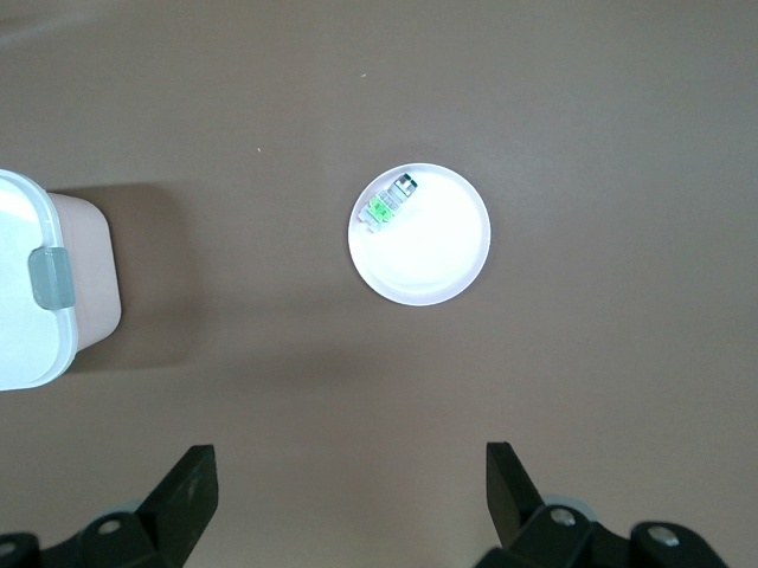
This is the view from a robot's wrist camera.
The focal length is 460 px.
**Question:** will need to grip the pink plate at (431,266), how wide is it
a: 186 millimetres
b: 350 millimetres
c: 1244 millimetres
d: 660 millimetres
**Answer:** a

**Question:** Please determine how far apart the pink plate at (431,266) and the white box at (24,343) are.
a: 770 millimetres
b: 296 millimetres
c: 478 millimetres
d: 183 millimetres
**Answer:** c

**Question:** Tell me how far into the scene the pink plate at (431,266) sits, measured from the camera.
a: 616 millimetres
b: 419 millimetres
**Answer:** a

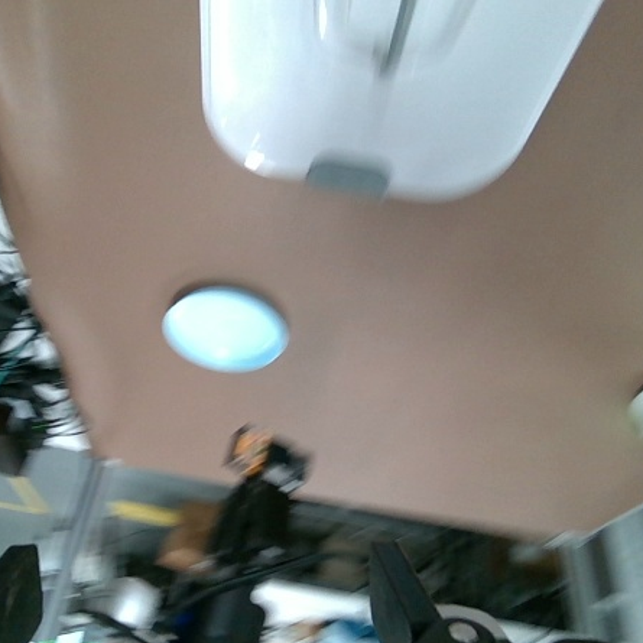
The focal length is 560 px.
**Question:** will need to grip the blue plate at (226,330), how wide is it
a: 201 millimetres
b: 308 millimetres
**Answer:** a

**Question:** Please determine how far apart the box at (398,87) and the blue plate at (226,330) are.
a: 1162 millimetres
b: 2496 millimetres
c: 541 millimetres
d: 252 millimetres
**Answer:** c

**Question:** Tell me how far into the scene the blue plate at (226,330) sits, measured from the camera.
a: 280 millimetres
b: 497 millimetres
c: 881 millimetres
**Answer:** c

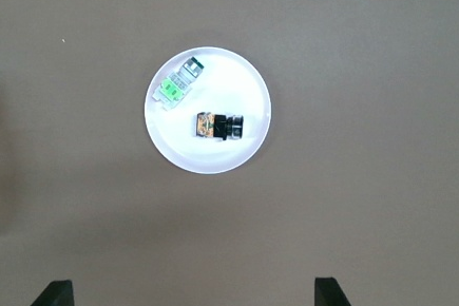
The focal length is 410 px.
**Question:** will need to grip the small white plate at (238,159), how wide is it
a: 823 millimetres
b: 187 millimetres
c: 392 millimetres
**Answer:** b

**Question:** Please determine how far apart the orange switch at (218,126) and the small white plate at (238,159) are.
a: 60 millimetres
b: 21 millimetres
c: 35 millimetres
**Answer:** a

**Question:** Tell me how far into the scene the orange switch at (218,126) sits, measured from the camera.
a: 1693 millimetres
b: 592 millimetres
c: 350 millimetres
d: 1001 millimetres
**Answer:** b

